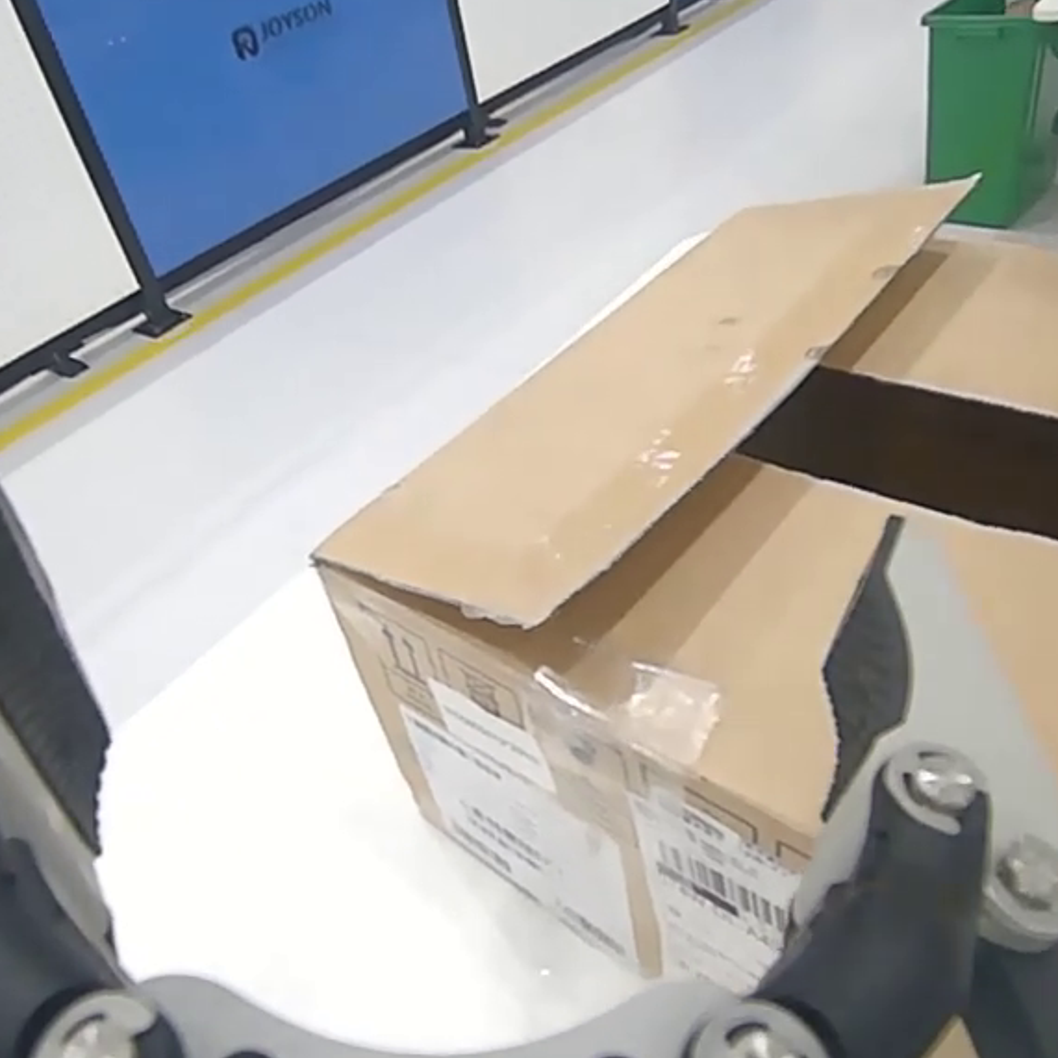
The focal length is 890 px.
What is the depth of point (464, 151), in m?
3.168
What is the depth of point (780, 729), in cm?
22.2
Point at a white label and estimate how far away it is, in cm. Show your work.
Location: (490, 805)
Edge pixels: (416, 753), (631, 914)
Size in the image = √((631 - 416)² + (914 - 753)²) = 269 px
Physical size ≈ 9.7 cm
Distance from the camera = focal length × physical size / size in the image = 890 × 9.7 / 269 = 32.1 cm
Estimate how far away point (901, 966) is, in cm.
7.0
